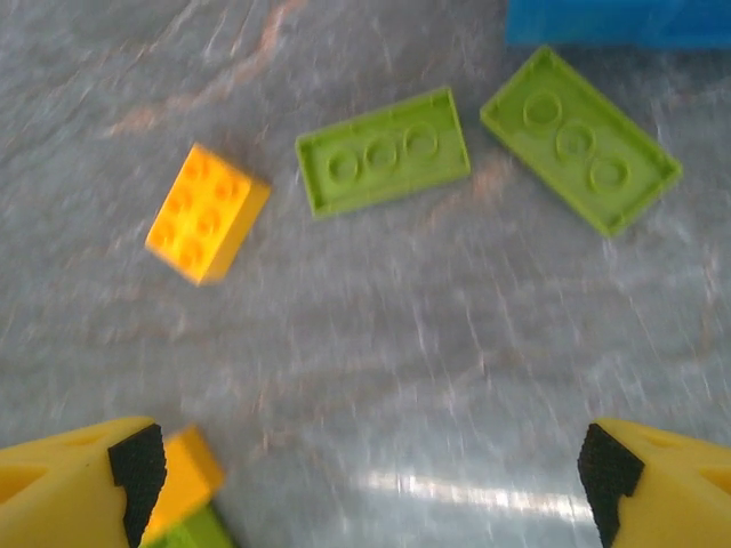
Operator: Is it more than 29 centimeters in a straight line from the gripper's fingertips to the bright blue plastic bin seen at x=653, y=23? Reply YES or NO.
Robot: NO.
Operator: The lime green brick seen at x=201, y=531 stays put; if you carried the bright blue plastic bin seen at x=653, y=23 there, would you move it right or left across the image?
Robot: left
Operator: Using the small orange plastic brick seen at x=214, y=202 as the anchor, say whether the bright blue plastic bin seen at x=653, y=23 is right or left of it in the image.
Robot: right
